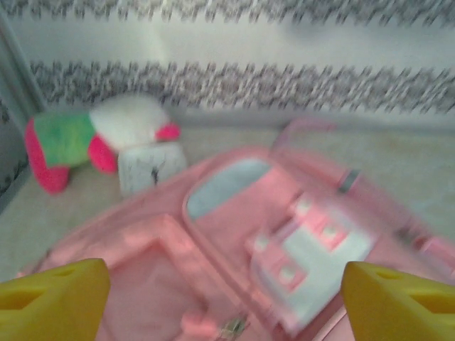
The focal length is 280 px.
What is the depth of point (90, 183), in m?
0.38
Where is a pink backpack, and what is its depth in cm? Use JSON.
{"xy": [234, 251], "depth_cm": 24.2}
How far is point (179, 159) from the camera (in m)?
0.37
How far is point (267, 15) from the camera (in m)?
0.38
